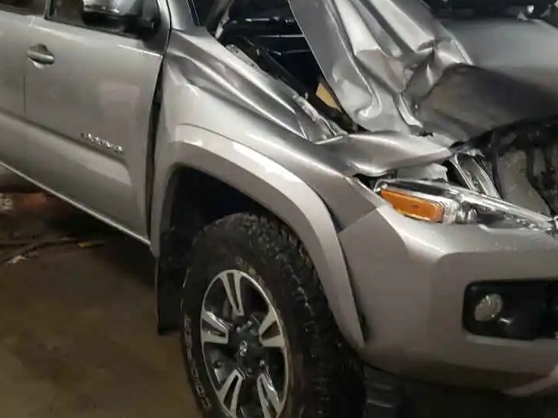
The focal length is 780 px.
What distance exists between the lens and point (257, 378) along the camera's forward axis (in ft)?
7.72

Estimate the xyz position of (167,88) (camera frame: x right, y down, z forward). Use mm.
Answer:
(-374, -406, 2597)

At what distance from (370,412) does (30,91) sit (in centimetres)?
220

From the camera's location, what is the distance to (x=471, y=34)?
240cm

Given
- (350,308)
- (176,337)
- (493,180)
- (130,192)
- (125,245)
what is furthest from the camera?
(125,245)

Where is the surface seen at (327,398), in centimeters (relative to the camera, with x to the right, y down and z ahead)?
(13, 51, 211)

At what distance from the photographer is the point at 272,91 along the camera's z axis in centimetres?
226

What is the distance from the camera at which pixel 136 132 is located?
2.76m

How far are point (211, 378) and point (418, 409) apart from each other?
0.77 meters

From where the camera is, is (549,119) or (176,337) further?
(176,337)

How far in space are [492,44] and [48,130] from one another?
6.35 ft

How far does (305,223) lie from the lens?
6.71 feet

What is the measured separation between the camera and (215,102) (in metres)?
2.39

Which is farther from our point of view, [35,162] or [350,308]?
[35,162]

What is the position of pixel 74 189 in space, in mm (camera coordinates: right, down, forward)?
(-868, -85, 3308)

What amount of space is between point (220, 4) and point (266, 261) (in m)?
0.95

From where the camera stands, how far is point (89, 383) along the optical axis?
2.98 metres

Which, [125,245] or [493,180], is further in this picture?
[125,245]

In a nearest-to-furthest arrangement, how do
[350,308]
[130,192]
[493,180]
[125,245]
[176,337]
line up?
[350,308] → [493,180] → [130,192] → [176,337] → [125,245]

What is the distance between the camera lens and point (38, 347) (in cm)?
324

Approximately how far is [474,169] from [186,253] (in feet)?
3.37

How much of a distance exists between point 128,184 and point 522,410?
62.7 inches

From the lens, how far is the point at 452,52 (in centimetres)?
220
